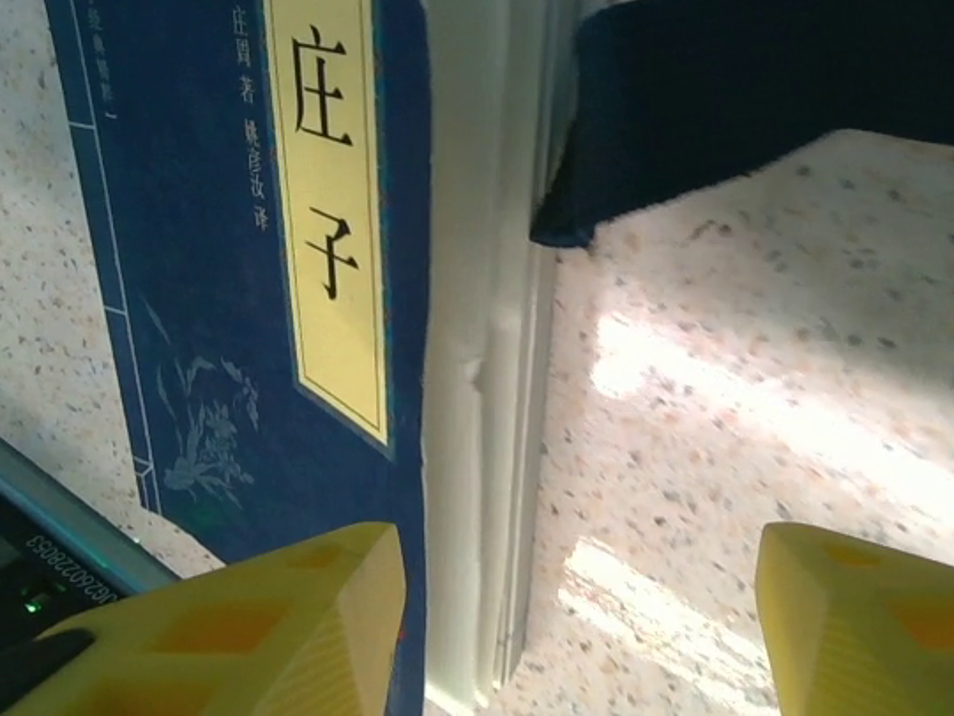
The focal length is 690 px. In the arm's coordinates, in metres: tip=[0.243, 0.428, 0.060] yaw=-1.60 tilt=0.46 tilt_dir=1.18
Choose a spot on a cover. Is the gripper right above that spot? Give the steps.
Cover: at (179, 221)
Going straight down, the gripper lands at: (678, 411)
Offset right in the picture ≈ -0.111 m
Offset up in the picture ≈ 0.034 m
Picture right, in the arm's axes = (cos(yaw), sin(yaw)) = (cos(-1.60), sin(-1.60)) = (-0.029, -1.000)
Picture up, in the arm's axes = (-sin(yaw), cos(yaw)) = (1.000, -0.029)
Move = offset right * picture right + offset up * picture up = -0.111 * (-0.029, -1.000) + 0.034 * (1.000, -0.029) = (0.037, 0.110) m
Target = tip + move = (0.243, 0.428) + (0.037, 0.110) = (0.280, 0.538) m
Length of the move = sqrt(0.037^2 + 0.110^2) = 0.116 m
Lined up (within 0.02 m)? 0.116 >= 0.02, so no
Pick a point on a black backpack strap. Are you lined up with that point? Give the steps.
Black backpack strap: at (848, 64)
Going straight down, the gripper lands at: (678, 411)
Offset right in the picture ≈ 0.025 m
Offset up in the picture ≈ 0.064 m
Picture right, in the arm's axes = (cos(yaw), sin(yaw)) = (cos(-1.60), sin(-1.60)) = (-0.029, -1.000)
Picture up, in the arm's axes = (-sin(yaw), cos(yaw)) = (1.000, -0.029)
Move = offset right * picture right + offset up * picture up = 0.025 * (-0.029, -1.000) + 0.064 * (1.000, -0.029) = (0.063, -0.027) m
Target = tip + move = (0.243, 0.428) + (0.063, -0.027) = (0.306, 0.401) m
Length of the move = sqrt(0.063^2 + (-0.027)^2) = 0.069 m
Lined up (within 0.02 m)? 0.069 >= 0.02, so no
